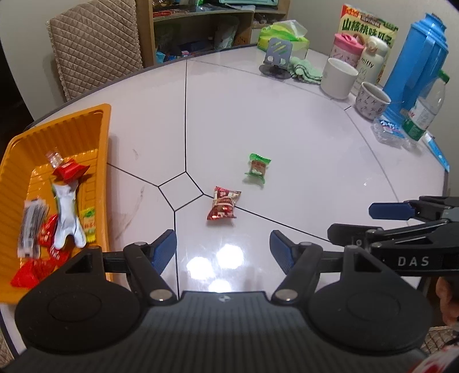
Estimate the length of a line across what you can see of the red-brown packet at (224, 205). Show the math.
Real size ≈ 2.8 cm
Opposite edges: (212, 202), (234, 208)
Size in the image = √((234 - 212)² + (208 - 202)²) = 23 px
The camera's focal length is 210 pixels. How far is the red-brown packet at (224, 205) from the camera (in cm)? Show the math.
Distance from the camera = focal length × real size / size in the image = 210 × 2.8 / 23 = 25.6 cm
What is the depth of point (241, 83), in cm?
45.0
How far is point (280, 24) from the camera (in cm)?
51.5
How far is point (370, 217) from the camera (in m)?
0.275
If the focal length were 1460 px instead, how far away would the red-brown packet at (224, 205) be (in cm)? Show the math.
Distance from the camera = focal length × real size / size in the image = 1460 × 2.8 / 23 = 177.7 cm
